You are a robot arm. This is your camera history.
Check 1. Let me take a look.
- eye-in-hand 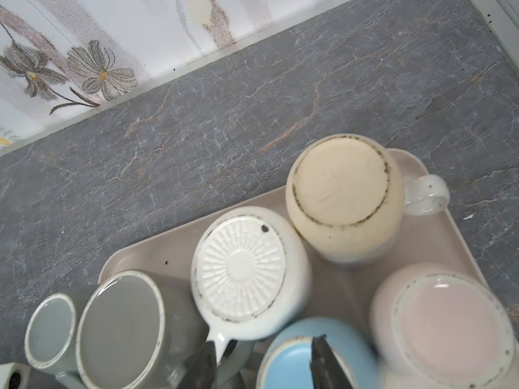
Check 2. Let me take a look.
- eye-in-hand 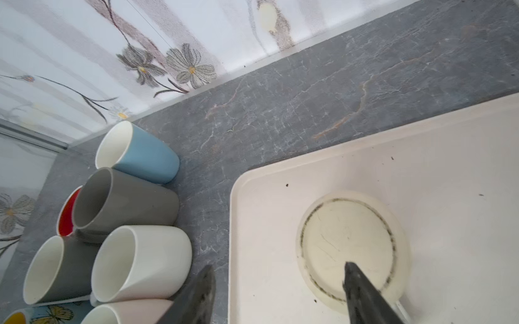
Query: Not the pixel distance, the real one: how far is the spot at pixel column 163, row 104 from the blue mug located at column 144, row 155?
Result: Best guess: 10.3 inches.
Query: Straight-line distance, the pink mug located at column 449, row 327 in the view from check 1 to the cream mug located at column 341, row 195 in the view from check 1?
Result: Close to 3.6 inches.
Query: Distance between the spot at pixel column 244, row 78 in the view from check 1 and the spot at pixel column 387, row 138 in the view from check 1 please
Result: 8.4 inches or so.
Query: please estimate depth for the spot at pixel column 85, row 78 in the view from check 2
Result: Estimated at 20.8 inches.
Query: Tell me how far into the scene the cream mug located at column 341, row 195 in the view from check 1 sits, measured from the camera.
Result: The cream mug located at column 341, row 195 in the view from check 1 sits about 7.7 inches away.
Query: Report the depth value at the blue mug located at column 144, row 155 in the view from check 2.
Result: About 14.0 inches from the camera.
